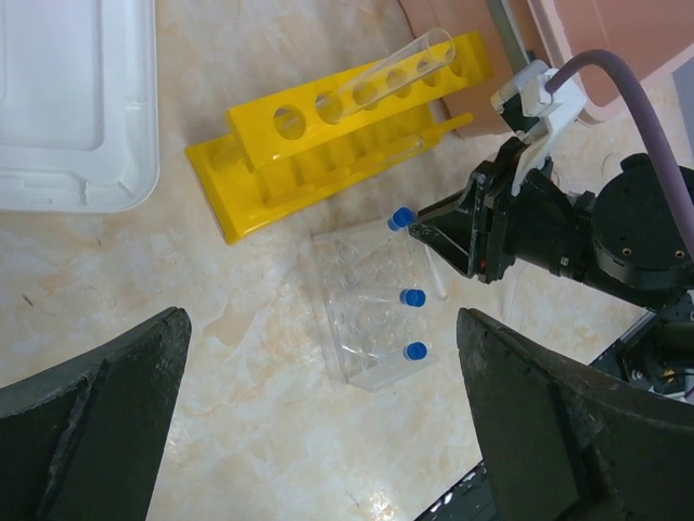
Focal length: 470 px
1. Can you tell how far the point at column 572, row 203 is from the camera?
33.6 centimetres.
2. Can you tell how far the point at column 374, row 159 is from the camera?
40.2 centimetres.
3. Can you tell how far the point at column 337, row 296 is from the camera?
40.3 centimetres.
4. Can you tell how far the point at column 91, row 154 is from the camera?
29.7 centimetres.
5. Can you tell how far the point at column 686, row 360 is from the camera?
61.8 centimetres.
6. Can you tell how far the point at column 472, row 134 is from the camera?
47.2 centimetres.
